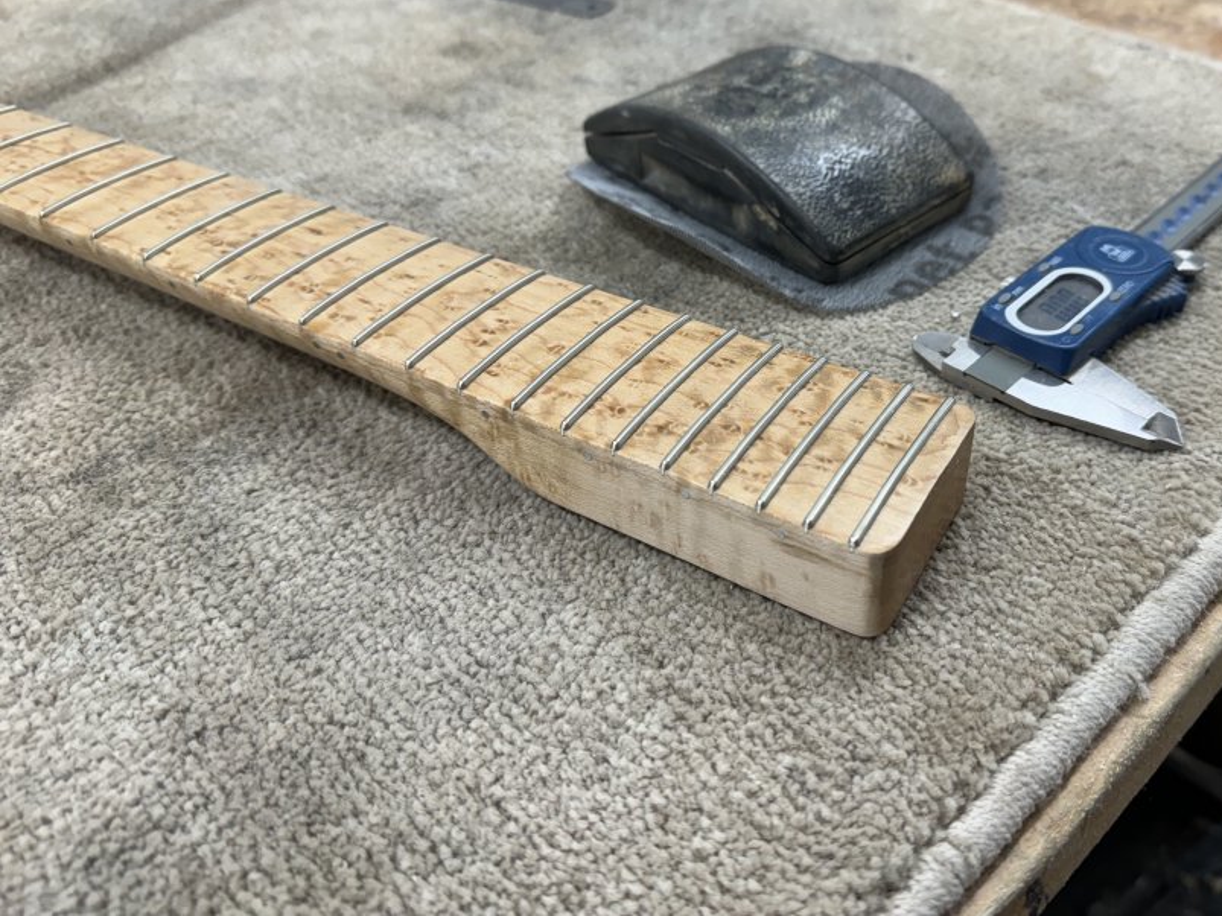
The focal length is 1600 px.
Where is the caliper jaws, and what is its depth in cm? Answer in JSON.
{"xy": [1055, 393], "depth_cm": 49.6}
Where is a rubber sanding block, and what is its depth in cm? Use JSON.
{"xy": [789, 159], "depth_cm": 54.6}
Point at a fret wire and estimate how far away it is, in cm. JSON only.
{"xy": [856, 457], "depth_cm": 44.0}
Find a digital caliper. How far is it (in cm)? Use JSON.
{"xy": [1113, 298], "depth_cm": 51.7}
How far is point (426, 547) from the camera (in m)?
0.46
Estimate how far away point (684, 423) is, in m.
0.45
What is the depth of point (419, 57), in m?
0.73
